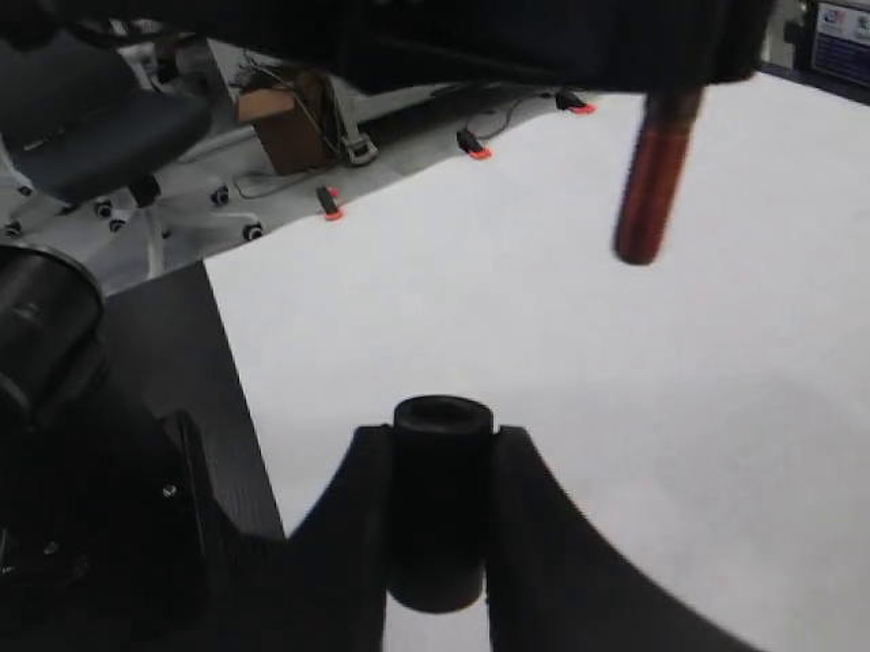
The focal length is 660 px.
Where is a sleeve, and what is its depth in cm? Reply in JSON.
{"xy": [441, 511], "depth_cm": 10.4}
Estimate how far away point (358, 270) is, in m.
0.561
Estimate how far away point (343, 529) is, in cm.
8.2
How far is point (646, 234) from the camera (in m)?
0.129
